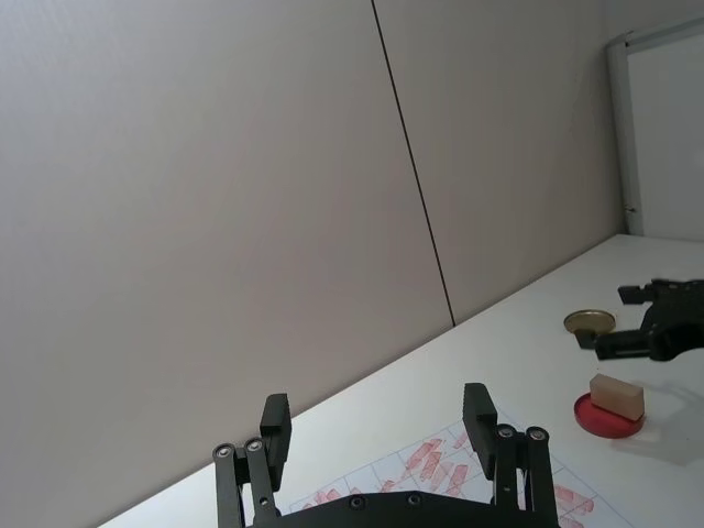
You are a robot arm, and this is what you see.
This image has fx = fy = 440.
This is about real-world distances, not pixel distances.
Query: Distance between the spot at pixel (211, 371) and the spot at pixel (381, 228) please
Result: 0.300 m
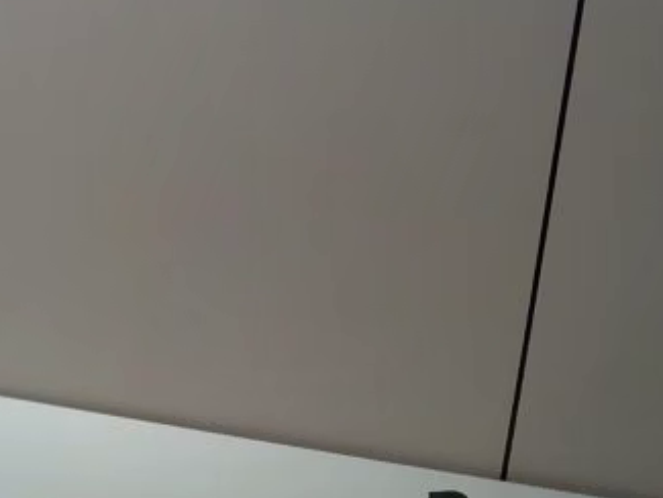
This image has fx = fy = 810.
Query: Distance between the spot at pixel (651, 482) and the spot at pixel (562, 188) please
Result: 0.240 m
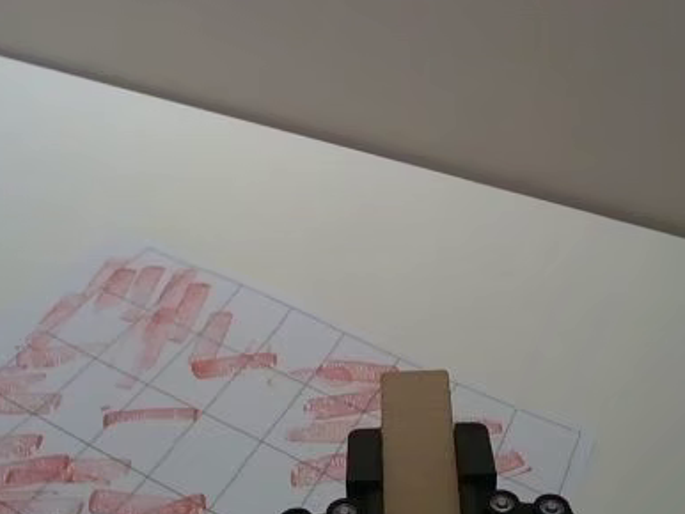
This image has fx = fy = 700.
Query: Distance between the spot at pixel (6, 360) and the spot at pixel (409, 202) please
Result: 0.247 m
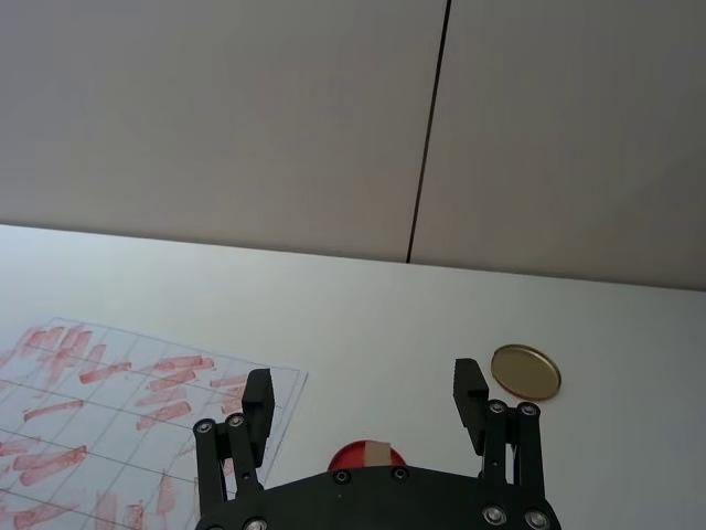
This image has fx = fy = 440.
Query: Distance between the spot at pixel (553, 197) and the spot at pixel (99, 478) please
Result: 0.501 m
